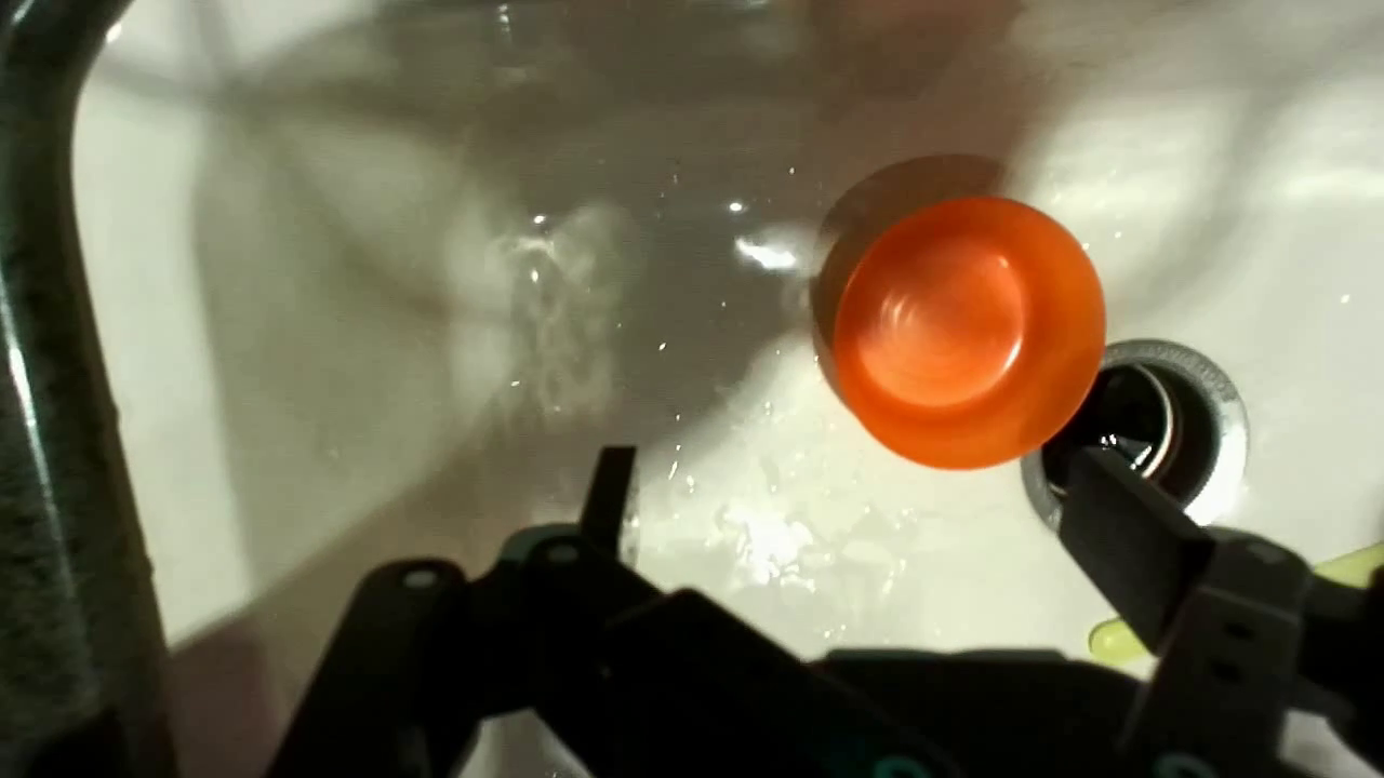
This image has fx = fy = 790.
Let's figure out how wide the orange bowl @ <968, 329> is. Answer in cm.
11.9 cm.
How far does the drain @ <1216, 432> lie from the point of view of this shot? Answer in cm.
38.5 cm.
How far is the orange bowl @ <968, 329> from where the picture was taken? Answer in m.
0.381 m.
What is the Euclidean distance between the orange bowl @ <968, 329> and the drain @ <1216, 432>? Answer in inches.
5.2 in.
